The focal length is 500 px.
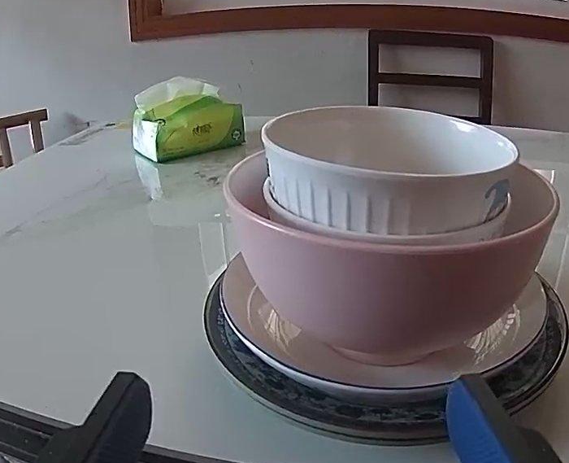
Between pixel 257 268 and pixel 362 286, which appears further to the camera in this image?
pixel 257 268

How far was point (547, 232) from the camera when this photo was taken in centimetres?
18.1

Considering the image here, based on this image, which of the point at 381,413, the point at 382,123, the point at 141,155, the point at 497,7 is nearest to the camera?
the point at 381,413

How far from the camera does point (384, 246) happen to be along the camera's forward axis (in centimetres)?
16.2

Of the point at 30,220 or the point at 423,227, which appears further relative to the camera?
the point at 30,220

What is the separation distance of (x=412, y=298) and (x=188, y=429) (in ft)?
0.414

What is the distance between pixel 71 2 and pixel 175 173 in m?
1.142

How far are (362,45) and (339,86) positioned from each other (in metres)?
0.133

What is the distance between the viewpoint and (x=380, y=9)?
4.040ft

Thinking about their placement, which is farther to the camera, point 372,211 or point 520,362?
point 520,362

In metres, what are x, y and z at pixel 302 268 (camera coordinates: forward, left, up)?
(0.179, -0.007, -0.013)

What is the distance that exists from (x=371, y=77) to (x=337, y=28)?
165 mm

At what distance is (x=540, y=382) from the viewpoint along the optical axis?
0.205 meters

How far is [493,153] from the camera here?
0.711 ft

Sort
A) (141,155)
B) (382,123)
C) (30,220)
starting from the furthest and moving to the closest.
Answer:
(141,155) → (30,220) → (382,123)

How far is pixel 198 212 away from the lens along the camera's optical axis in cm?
46.8

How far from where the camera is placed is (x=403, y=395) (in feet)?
0.629

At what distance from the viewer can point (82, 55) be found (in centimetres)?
141.5

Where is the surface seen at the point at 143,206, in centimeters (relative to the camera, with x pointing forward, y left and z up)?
(48.8, 14.2, 2.6)

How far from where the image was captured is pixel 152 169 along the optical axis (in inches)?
23.71

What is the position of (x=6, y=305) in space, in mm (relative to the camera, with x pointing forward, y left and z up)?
(325, 206, -54)

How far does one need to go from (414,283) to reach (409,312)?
0.046ft

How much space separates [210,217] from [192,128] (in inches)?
8.55
